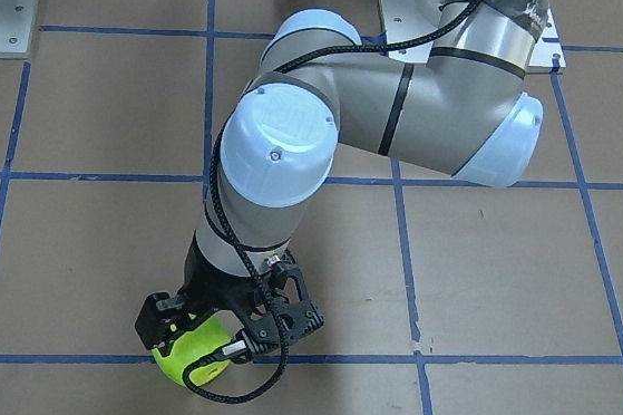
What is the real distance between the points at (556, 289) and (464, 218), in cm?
13.7
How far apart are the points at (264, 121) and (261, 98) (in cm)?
2.1
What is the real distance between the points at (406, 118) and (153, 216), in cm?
43.7
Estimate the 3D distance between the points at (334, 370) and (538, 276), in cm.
27.5
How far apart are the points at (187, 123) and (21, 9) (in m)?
0.304
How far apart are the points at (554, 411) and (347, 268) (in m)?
0.276
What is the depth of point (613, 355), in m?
0.875
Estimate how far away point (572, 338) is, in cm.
88.3
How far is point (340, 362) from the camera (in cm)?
86.0
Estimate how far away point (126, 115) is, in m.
1.018
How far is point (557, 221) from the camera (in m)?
0.963
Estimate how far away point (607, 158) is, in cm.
101.8
